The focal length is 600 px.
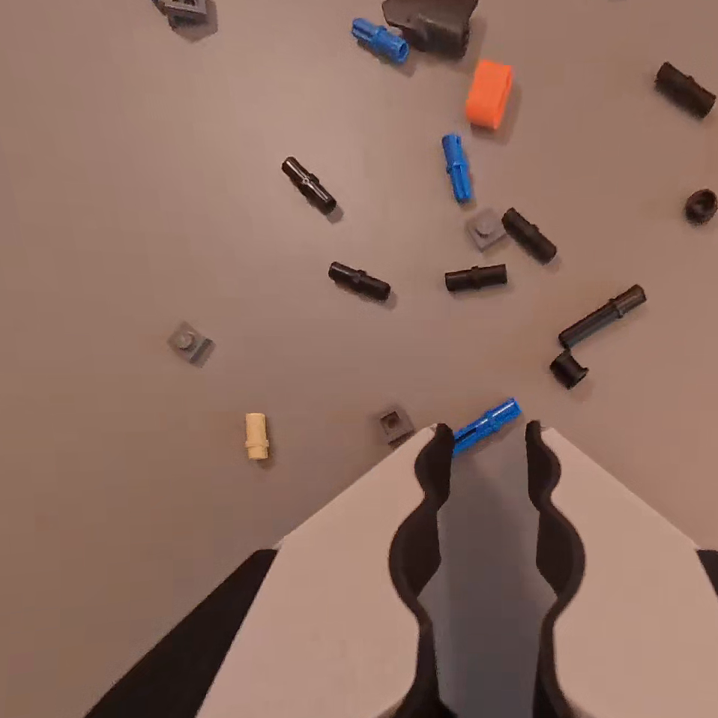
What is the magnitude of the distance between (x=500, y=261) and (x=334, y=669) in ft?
0.40

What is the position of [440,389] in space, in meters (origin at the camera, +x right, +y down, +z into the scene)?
(0.023, 0.009, 0.162)

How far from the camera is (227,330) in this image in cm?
18.3

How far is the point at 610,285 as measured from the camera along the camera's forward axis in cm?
15.5

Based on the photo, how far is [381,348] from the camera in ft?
0.56

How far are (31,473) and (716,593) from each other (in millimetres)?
183

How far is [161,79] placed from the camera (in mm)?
202

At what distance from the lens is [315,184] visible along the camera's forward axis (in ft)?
0.58

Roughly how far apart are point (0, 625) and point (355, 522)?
0.14m

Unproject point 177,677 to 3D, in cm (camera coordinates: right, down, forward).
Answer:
(-2.2, 3.9, 7.3)

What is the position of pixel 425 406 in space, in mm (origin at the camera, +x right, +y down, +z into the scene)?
(19, 14, 163)

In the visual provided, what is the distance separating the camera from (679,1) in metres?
0.17

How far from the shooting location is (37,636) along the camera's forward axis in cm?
18.0

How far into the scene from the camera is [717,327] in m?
0.14

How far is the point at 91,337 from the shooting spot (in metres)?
0.19
